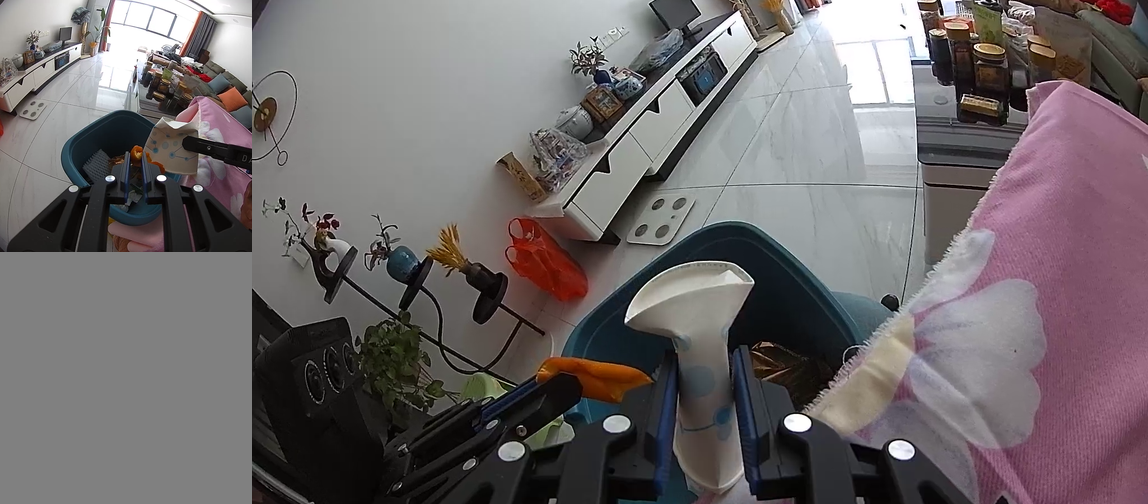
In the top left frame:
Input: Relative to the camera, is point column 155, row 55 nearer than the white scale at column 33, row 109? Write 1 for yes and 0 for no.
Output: 0
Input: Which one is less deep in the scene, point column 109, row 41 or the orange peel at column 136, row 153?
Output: the orange peel at column 136, row 153
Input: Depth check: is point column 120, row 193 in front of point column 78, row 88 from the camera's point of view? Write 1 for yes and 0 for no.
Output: 1
